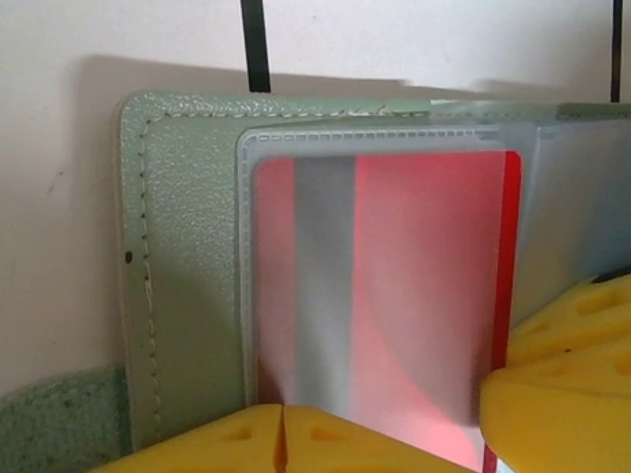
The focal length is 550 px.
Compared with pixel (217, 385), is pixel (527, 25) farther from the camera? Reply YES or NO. YES
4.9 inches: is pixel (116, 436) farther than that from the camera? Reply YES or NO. NO
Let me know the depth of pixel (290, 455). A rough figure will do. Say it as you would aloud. three inches
